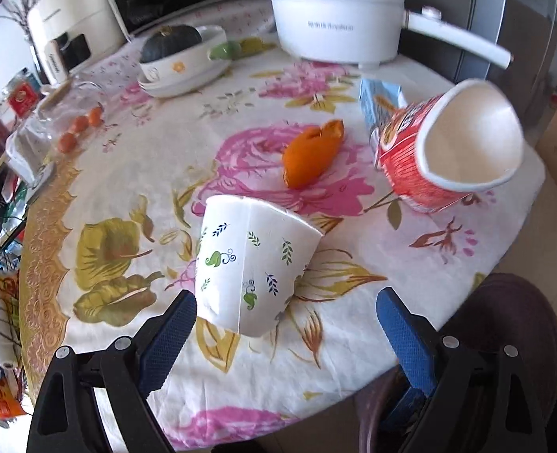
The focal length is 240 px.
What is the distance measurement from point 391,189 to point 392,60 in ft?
1.03

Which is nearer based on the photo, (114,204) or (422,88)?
(114,204)

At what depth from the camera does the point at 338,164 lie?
0.21 metres

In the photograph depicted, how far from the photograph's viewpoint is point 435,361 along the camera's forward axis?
0.06 meters

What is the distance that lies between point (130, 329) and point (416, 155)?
233 millimetres

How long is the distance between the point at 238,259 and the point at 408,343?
0.10 m

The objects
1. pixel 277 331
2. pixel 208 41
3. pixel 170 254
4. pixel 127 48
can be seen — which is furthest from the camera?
pixel 127 48

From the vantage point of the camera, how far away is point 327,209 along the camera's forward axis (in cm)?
19.1

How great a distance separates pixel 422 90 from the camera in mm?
268

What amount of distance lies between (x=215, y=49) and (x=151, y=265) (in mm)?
299

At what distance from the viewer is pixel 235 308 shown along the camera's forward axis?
0.442ft

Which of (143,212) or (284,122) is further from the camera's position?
(284,122)

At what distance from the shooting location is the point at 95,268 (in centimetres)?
19.6

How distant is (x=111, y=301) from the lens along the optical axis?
0.18 m

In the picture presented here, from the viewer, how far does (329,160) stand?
205 mm

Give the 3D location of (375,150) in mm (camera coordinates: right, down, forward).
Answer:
(91, -71, 208)

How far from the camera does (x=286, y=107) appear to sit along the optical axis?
0.882 feet

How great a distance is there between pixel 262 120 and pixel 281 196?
0.377 ft

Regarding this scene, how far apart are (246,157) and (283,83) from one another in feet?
0.51

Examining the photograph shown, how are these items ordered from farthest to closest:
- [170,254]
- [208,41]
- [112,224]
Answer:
1. [208,41]
2. [112,224]
3. [170,254]

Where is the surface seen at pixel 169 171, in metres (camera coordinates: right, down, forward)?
(-0.120, -0.060, 0.244)

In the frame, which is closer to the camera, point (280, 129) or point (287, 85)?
point (280, 129)

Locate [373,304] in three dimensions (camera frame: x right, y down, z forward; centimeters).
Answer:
(6.4, 5.2, 14.9)
